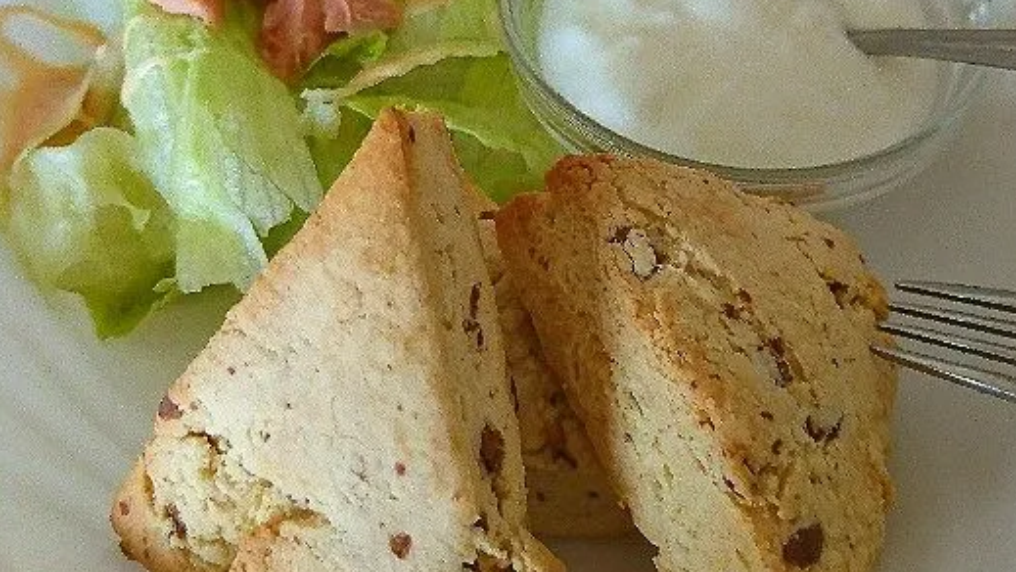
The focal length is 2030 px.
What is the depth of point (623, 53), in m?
0.38
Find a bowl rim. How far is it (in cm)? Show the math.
Pixel: (731, 171)
Edges: (500, 10), (985, 81)
Apparent size = sqrt((985 - 500)**2 + (81 - 10)**2) = 490 px
Physical size ~ 8.6 cm
Distance = focal length * physical size / apparent size = 2030 * 8.6 / 490 = 35.6 cm
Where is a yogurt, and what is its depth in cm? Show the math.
Pixel: (735, 42)
Edges: (543, 10), (934, 69)
Apparent size = sqrt((934 - 543)**2 + (69 - 10)**2) = 395 px
Physical size ~ 7.4 cm
Distance = focal length * physical size / apparent size = 2030 * 7.4 / 395 = 38.0 cm
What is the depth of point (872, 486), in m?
0.31
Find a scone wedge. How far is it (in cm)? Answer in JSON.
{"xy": [359, 441], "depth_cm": 29.3}
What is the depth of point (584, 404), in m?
0.31
